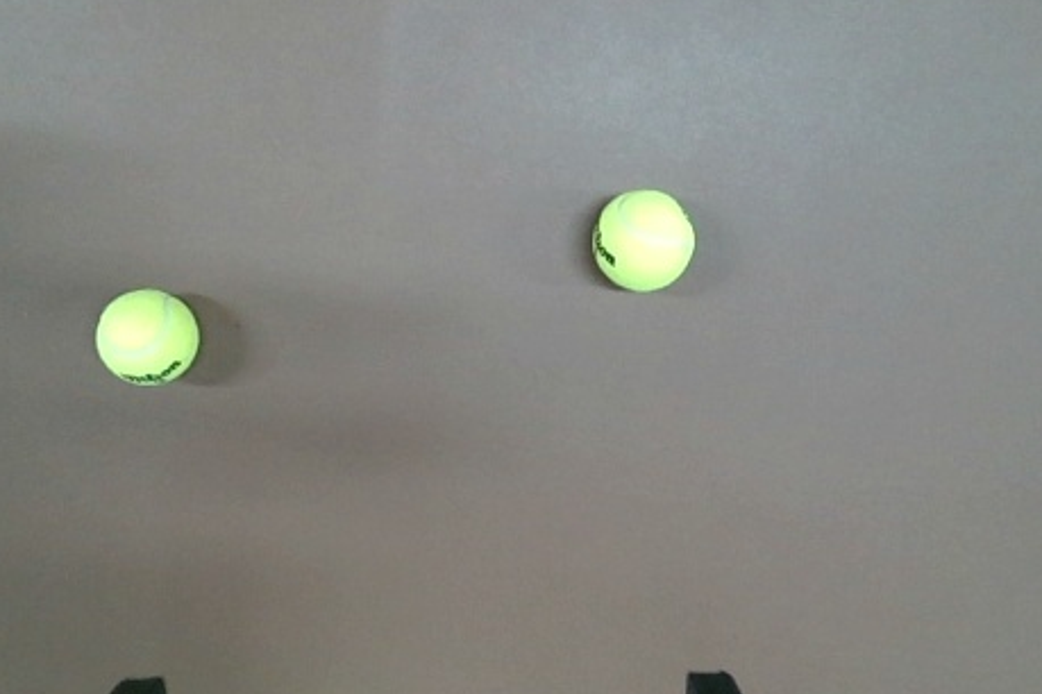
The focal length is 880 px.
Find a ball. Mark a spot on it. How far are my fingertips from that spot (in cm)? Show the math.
Where the fingertips would meet: at (429, 690), depth ≈ 16.4 cm
Ball: at (645, 230), depth ≈ 57.8 cm
Ahead = object depth − fingertip depth = 57.8 − 16.4 = 41.4 cm
Right of the fingertips ≈ 11.5 cm
Down from the fingertips ≈ -15.2 cm
Straight-line distance = √(ahead² + right² + down²) = √(41.4² + 11.5² + (-15.2)²) = 45.6 cm
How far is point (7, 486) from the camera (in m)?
0.69
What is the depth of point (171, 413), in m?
0.67
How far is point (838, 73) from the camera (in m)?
0.60
